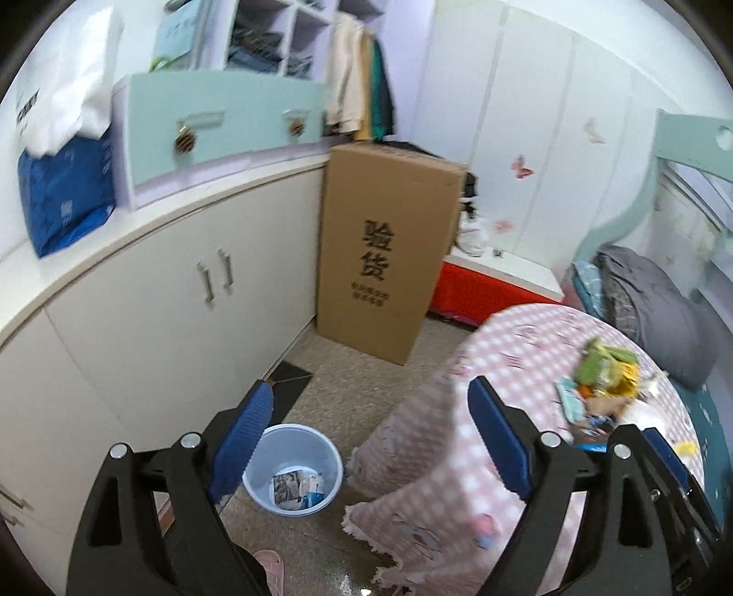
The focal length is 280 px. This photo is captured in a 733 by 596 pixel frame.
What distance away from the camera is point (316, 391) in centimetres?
105.1

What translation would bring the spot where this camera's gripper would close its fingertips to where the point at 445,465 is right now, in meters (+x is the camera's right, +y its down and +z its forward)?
(0.069, 0.109, 0.089)

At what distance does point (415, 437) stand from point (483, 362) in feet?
0.484

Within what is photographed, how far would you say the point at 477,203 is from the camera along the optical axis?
1387 mm

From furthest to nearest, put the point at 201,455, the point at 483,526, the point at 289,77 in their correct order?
the point at 289,77 > the point at 483,526 > the point at 201,455

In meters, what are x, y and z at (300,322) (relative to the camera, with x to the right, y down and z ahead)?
(-0.284, 0.068, 1.156)

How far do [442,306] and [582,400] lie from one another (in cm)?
115.2

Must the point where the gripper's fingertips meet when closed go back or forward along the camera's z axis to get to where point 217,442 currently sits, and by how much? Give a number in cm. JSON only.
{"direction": "back", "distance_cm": 6.1}

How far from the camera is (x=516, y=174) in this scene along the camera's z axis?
122.1 centimetres

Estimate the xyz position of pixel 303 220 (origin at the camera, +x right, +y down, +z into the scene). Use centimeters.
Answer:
(-21.6, -28.5, 89.4)

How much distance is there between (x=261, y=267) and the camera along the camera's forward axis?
762mm

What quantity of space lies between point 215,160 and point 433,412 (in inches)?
27.93

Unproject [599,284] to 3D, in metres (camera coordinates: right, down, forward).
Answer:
(1.202, -0.114, 1.101)

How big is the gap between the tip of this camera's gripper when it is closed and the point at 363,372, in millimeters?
1064

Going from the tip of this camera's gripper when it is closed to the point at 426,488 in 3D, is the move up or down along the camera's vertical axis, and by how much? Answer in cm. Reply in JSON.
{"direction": "down", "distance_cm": 14.1}

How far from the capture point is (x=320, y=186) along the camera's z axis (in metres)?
0.902

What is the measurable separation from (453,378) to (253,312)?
668 millimetres

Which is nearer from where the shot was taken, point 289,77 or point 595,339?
point 595,339

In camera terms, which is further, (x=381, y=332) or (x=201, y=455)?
(x=381, y=332)

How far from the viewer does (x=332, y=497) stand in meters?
0.525

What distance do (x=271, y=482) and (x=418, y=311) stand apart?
0.786m

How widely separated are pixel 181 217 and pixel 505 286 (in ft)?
4.242

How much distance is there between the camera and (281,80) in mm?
587

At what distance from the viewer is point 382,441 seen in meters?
0.475

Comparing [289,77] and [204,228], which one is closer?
[204,228]

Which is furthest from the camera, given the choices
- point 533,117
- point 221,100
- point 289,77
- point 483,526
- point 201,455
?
point 533,117

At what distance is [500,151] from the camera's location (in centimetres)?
118.2
